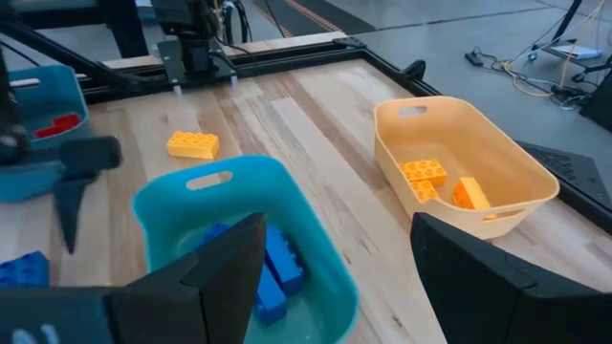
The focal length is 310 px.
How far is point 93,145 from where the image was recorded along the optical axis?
0.835 feet

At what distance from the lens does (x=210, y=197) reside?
33.2 centimetres

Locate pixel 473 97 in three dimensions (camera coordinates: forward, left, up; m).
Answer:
(2.440, -1.296, 0.604)

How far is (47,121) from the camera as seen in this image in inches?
18.60

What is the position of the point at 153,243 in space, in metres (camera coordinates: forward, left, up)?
(0.281, 0.144, -0.064)

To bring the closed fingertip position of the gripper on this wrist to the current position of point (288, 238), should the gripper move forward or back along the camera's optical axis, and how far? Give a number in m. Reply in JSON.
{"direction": "forward", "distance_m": 0.215}

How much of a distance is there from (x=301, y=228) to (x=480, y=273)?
238 millimetres

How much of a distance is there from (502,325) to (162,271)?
7.1cm

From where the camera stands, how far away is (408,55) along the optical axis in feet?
9.778

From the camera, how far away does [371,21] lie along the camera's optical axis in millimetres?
3683

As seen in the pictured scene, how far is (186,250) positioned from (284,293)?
118 millimetres

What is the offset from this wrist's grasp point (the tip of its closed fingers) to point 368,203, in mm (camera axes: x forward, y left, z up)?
(283, -63, -19)

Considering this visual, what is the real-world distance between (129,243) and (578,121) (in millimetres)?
2932

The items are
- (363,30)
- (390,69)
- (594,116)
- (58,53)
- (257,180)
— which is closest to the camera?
(257,180)

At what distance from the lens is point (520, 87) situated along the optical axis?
2.619 meters

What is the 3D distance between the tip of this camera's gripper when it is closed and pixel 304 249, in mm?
201

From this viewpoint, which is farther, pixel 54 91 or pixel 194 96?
pixel 194 96

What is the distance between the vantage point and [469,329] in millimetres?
73

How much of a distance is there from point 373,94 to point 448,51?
3038mm

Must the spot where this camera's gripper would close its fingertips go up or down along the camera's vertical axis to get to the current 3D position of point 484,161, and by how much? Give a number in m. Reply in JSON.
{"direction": "up", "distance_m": 0.035}

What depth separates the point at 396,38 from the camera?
10.856 ft

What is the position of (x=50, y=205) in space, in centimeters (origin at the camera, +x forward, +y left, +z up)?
(36.5, 31.2, -3.8)

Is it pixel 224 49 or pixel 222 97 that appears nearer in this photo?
pixel 222 97

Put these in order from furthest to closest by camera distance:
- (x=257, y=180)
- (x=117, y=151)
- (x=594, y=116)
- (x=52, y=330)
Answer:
1. (x=594, y=116)
2. (x=257, y=180)
3. (x=117, y=151)
4. (x=52, y=330)

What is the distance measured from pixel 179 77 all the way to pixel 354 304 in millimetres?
518

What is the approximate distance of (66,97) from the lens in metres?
0.475

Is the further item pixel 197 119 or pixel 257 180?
pixel 197 119
